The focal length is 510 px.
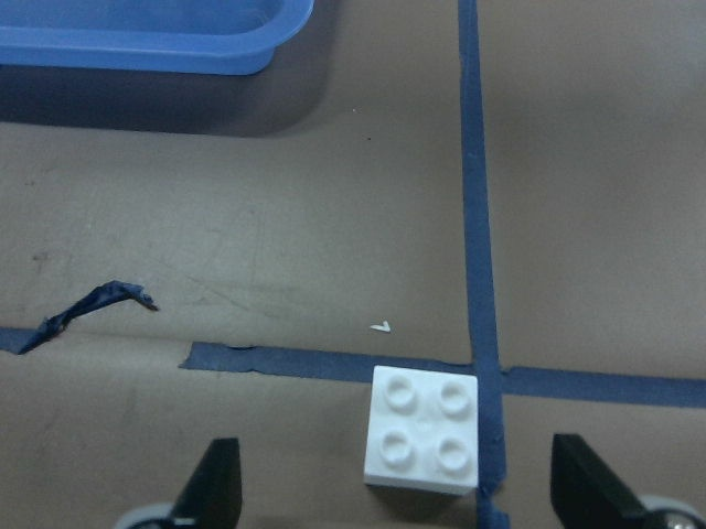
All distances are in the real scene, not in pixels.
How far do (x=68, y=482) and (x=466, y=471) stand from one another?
0.406 ft

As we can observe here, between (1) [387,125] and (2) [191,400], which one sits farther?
(1) [387,125]

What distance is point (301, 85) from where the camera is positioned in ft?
0.81

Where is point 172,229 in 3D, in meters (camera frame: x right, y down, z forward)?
(-0.076, -0.013, 0.207)

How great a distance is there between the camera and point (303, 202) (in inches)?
8.41

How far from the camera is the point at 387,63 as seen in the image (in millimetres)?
256

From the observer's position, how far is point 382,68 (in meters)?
0.25

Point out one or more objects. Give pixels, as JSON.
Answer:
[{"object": "blue tape crossing", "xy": [482, 375]}]

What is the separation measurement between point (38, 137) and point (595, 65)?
26.9 centimetres

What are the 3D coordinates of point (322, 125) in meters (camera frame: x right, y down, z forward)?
(-0.017, -0.063, 0.235)

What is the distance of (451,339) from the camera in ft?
0.60

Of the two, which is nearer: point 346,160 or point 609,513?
point 609,513

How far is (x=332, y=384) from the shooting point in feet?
0.58

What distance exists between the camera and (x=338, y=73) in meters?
0.25

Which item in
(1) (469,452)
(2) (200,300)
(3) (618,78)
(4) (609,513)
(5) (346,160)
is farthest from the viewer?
(3) (618,78)

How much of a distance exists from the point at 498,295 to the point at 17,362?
176 millimetres

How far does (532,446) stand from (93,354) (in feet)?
0.51

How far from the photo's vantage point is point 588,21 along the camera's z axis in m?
0.27
